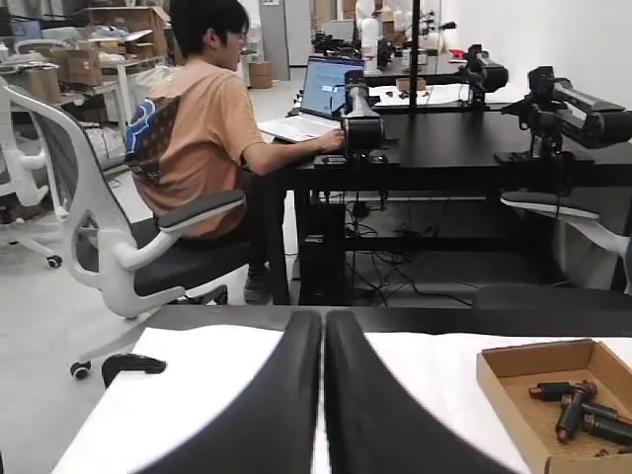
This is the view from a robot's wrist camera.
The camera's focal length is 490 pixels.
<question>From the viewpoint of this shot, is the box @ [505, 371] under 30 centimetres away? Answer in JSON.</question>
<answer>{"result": false}</answer>
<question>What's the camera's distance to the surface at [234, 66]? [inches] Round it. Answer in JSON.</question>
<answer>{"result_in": 66}</answer>
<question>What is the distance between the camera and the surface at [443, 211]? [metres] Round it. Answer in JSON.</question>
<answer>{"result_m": 2.75}</answer>
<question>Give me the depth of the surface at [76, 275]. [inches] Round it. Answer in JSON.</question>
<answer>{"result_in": 57}</answer>
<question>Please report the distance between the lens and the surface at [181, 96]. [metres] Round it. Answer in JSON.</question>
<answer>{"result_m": 1.45}</answer>
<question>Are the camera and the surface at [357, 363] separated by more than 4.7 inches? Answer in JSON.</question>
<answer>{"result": false}</answer>
